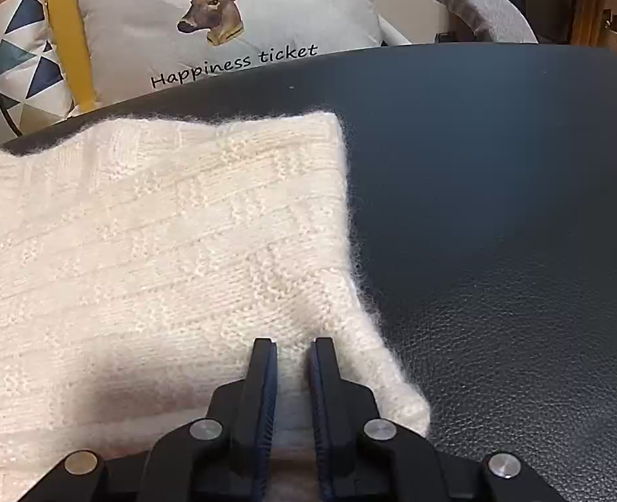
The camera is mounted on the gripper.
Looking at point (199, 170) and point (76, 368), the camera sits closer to point (76, 368).
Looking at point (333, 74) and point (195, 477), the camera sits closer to point (195, 477).
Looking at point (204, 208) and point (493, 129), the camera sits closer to point (204, 208).
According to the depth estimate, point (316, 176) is 15.6 centimeters from the camera.
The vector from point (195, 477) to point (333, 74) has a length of 24.3 centimeters.
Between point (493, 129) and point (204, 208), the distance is 15.4 centimeters.
